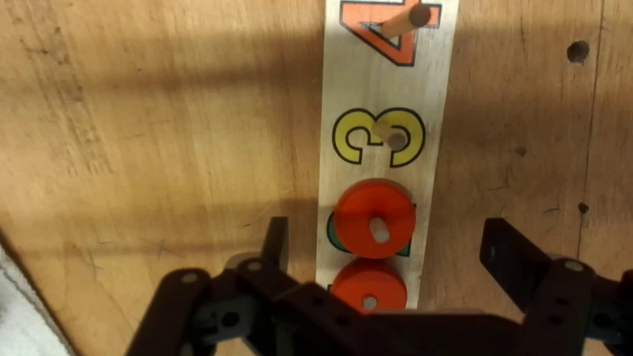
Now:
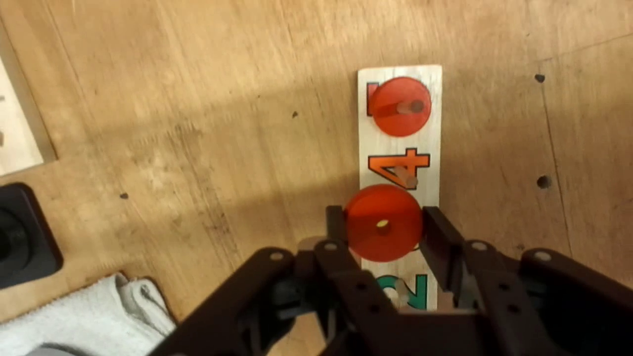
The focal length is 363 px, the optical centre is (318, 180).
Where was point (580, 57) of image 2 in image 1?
out of view
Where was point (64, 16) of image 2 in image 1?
out of view
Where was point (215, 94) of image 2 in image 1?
out of view
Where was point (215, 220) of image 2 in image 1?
[47, 38]
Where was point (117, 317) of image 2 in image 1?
out of view
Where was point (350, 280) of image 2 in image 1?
on the gripper
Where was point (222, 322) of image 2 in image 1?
on the gripper
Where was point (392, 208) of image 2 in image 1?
moved
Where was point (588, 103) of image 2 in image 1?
out of view
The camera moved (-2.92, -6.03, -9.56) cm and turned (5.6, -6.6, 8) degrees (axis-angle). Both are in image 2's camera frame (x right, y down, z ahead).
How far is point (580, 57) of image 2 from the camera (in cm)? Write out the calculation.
Match in image 1: out of view, so can't triangulate
Depth by eye ≈ 23.2 cm
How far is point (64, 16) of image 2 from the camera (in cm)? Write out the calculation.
Match in image 1: out of view, so can't triangulate
Depth by eye ≈ 25.0 cm
